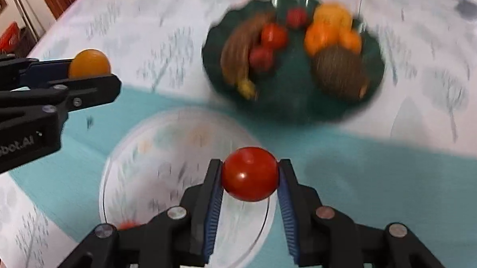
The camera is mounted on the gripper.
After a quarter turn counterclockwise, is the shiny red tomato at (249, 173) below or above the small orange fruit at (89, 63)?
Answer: Above
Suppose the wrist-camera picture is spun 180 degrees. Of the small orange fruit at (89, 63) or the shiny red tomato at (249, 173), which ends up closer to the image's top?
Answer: The shiny red tomato
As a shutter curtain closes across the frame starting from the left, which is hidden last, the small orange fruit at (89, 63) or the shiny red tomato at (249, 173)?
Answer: The shiny red tomato
